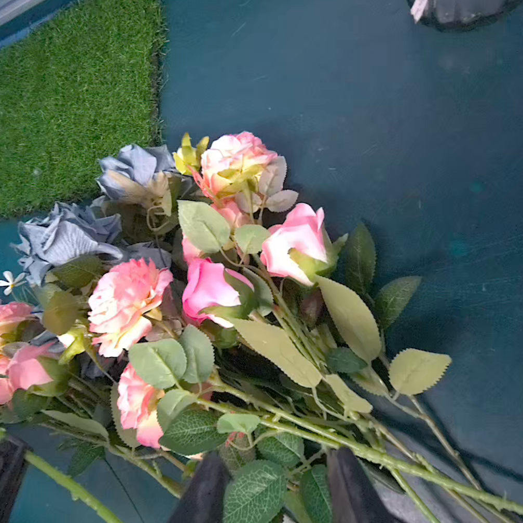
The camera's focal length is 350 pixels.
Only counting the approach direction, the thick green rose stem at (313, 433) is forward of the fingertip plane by 11 cm.
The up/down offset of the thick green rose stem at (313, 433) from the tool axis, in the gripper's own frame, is 11 cm down.
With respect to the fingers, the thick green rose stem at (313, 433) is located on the right.
